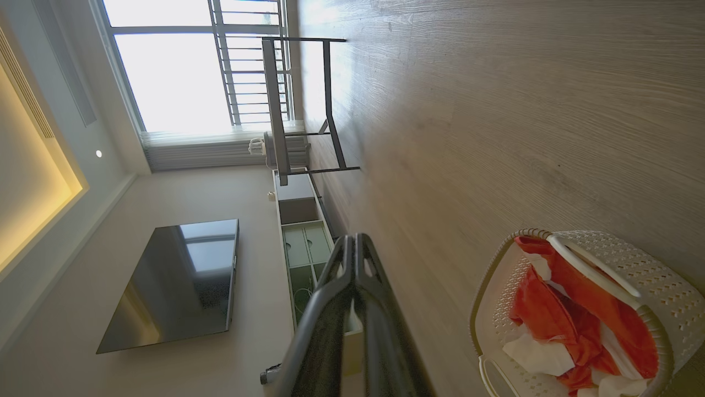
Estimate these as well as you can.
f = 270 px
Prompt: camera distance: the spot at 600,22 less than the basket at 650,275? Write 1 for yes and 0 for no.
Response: 0

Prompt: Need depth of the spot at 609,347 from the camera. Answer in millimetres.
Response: The depth is 351 mm.

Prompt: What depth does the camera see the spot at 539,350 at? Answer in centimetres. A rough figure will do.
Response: Looks like 44 cm.

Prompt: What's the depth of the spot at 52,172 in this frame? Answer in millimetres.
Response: That's 2290 mm.

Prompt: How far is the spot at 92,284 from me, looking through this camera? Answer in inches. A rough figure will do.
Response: Approximately 77 in.

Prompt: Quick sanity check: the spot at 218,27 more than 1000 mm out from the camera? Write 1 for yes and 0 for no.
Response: 1

